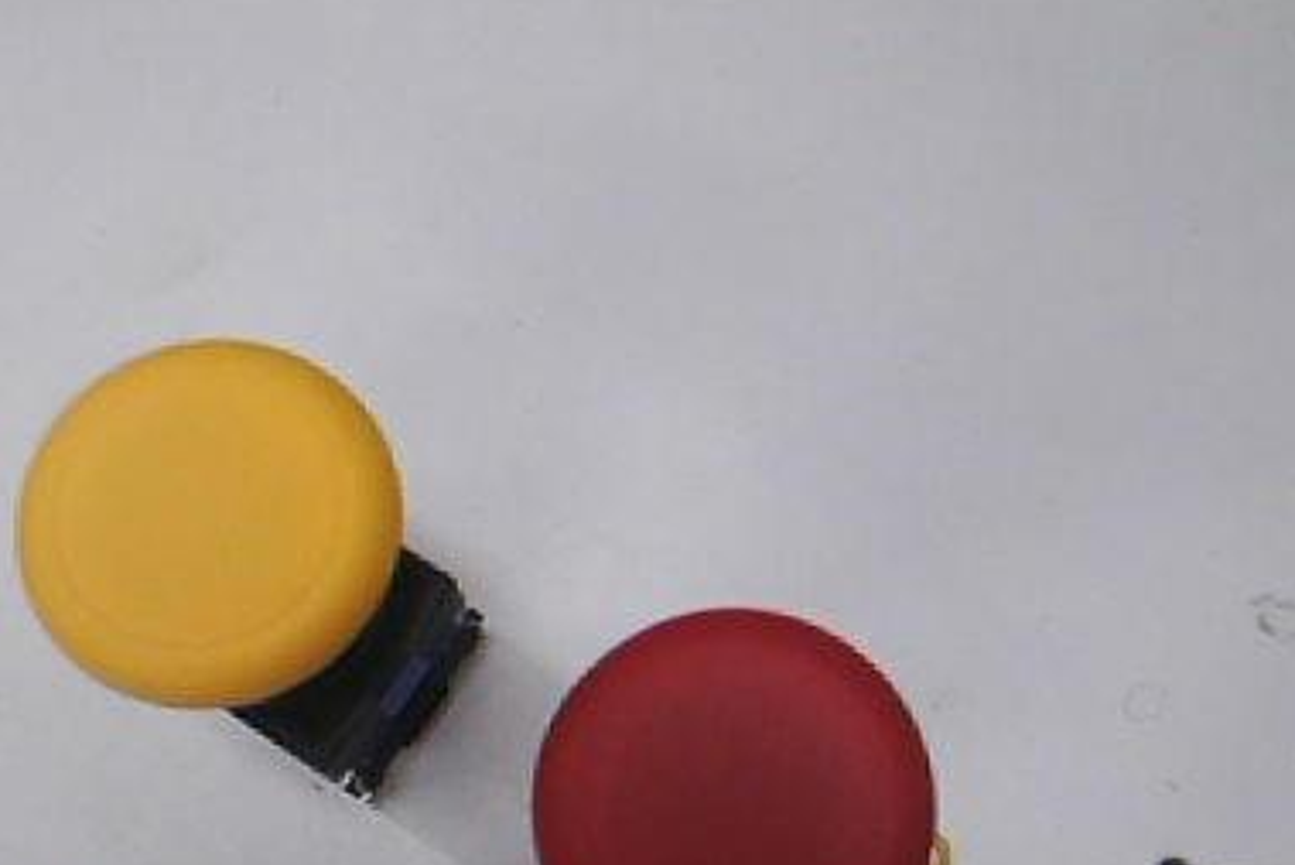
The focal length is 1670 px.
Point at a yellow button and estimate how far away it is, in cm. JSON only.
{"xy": [213, 490], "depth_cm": 16.9}
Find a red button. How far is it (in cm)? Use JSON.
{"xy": [739, 822], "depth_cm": 15.9}
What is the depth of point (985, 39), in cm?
26.1
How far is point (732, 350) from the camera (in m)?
0.249
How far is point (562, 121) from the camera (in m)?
0.259
